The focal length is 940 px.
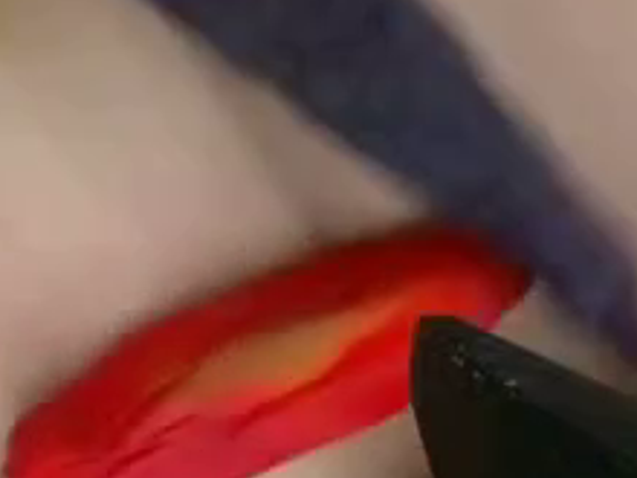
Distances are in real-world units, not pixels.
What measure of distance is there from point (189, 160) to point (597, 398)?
0.131 meters

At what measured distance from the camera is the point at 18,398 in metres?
0.228

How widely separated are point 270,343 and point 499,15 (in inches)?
3.26

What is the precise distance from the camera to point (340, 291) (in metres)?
0.211

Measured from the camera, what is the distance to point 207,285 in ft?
0.725

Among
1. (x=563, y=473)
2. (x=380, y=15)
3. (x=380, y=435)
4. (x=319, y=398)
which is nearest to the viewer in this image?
(x=563, y=473)

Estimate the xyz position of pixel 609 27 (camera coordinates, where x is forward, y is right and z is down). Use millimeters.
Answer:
(209, 58, -44)

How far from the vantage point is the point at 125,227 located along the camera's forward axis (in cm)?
21.2

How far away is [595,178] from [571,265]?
0.090ft

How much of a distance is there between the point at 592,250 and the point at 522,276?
1.6 cm

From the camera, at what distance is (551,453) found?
0.285 ft

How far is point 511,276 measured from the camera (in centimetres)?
21.4

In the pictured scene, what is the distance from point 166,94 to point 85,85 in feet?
0.058

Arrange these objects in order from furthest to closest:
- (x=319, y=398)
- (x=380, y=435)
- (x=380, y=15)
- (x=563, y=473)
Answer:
(x=380, y=435) → (x=319, y=398) → (x=380, y=15) → (x=563, y=473)

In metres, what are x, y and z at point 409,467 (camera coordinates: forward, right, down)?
(0.252, 0.021, 0.058)

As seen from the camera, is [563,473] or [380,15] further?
[380,15]

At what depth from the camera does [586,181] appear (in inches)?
8.81

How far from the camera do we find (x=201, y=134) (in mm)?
205

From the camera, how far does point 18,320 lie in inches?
8.59

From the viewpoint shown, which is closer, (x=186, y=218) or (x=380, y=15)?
(x=380, y=15)

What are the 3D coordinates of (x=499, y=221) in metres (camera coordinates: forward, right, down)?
(0.195, 0.033, -0.004)

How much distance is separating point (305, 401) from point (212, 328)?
0.026m

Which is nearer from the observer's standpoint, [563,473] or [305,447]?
[563,473]
